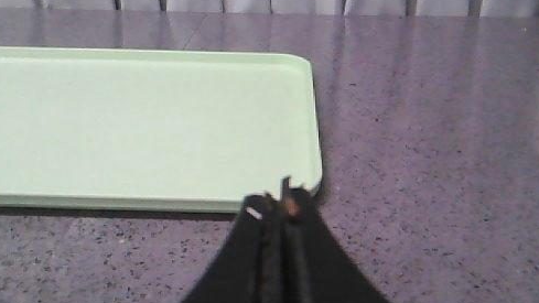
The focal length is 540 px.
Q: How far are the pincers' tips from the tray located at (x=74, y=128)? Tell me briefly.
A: Straight-line range from the fingertips to the tray: 0.315m.
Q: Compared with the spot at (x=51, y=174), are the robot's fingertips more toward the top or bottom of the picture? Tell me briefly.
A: The robot's fingertips are closer to the bottom edge than the spot at (x=51, y=174).
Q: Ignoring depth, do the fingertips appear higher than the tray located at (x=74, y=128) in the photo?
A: No.
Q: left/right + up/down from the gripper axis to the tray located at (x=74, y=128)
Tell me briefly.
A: Move 0.146m to the left and 0.098m down.
